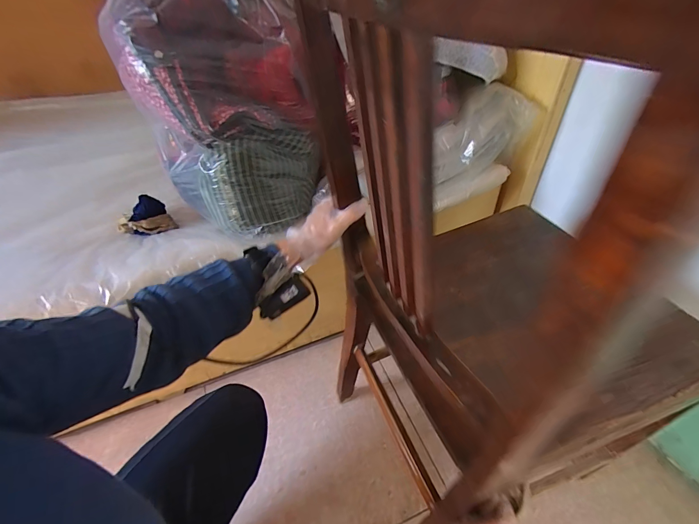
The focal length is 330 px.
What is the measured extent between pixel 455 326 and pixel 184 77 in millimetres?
615

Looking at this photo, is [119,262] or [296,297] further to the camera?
[119,262]

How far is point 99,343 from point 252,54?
0.53 meters

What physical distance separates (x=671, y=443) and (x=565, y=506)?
10.71 inches

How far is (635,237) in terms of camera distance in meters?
0.10

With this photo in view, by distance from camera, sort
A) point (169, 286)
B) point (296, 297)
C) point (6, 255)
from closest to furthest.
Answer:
point (169, 286), point (296, 297), point (6, 255)

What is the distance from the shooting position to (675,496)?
708 millimetres

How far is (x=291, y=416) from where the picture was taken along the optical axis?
865 millimetres

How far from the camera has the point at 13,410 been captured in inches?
8.83

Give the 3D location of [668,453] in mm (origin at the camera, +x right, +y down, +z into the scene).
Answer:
(732, 441, 757)

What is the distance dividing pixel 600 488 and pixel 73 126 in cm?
195.2

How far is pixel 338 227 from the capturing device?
19.25 inches

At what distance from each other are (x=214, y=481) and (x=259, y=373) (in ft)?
1.29

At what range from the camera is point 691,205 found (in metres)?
0.09

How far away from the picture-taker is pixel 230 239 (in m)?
0.69

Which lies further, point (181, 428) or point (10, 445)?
point (181, 428)

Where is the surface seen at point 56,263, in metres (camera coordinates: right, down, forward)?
(-0.596, 0.002, 0.670)

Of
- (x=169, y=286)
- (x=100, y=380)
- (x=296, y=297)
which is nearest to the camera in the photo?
(x=100, y=380)

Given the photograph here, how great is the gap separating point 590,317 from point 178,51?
0.69 m

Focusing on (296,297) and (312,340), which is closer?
(296,297)

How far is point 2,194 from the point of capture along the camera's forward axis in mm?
909

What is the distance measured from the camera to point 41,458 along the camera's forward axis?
0.22m

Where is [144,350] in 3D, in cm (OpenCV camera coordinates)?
(-21.8, 9.5, 35.2)
